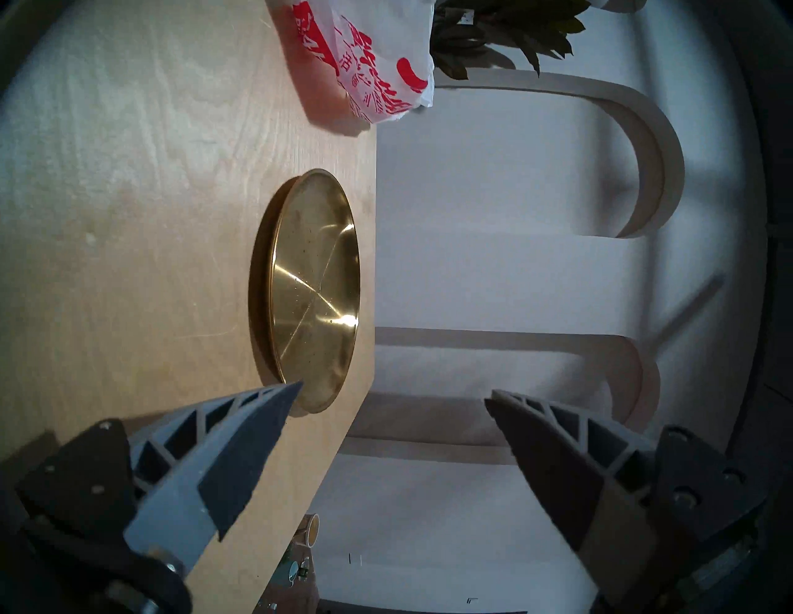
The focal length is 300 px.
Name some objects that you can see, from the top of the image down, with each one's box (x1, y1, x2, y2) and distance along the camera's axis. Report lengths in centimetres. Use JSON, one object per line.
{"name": "green leafy plant", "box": [430, 0, 590, 80], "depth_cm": 117.6}
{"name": "white red plastic bag", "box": [293, 0, 435, 123], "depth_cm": 21.9}
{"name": "round brass tray", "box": [265, 169, 360, 413], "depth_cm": 28.7}
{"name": "brown cup", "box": [292, 514, 319, 548], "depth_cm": 155.5}

